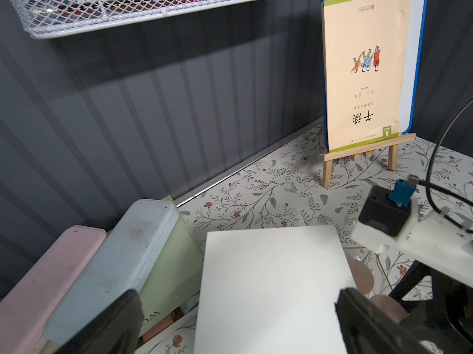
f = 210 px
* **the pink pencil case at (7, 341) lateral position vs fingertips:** 26.4cm to the left
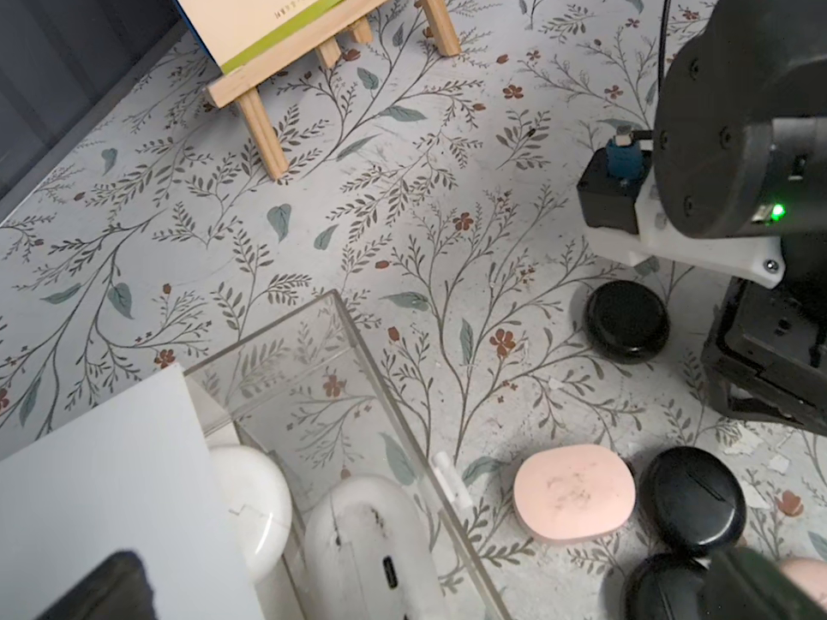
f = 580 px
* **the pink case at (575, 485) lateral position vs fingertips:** 7.3cm to the right
